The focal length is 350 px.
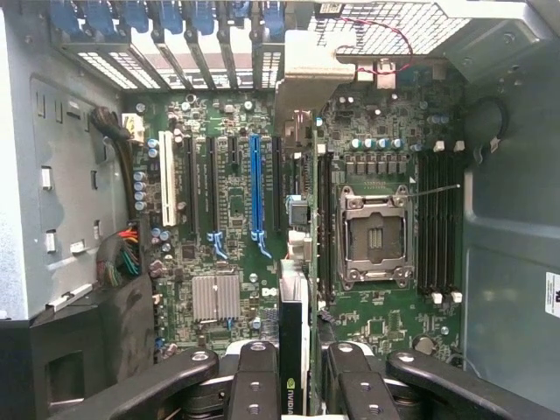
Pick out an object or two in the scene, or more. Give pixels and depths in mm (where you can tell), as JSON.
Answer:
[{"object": "CPU socket", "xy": [374, 236], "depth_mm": 339}, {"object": "gpu", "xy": [294, 306]}]

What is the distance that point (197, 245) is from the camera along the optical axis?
33.1cm

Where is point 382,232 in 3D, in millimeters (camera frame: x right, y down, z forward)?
(102, 18, 339)

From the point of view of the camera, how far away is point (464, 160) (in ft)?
1.106

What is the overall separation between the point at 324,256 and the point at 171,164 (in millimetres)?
168

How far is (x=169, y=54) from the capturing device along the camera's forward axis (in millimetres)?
235

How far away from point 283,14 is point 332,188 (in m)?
0.168

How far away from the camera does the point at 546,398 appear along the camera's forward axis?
24.6 centimetres

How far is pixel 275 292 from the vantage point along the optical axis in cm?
33.9

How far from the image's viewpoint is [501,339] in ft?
0.968

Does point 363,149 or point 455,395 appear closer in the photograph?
point 455,395

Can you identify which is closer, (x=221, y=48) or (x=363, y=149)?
(x=221, y=48)

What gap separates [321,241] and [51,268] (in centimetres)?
22.0

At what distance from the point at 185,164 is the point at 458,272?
0.957 feet

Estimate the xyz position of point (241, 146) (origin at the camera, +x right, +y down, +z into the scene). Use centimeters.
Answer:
(-3.5, -6.4, 32.6)

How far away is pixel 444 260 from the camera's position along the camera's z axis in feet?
1.132

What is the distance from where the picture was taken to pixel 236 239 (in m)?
0.333

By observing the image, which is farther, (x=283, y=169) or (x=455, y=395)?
(x=283, y=169)
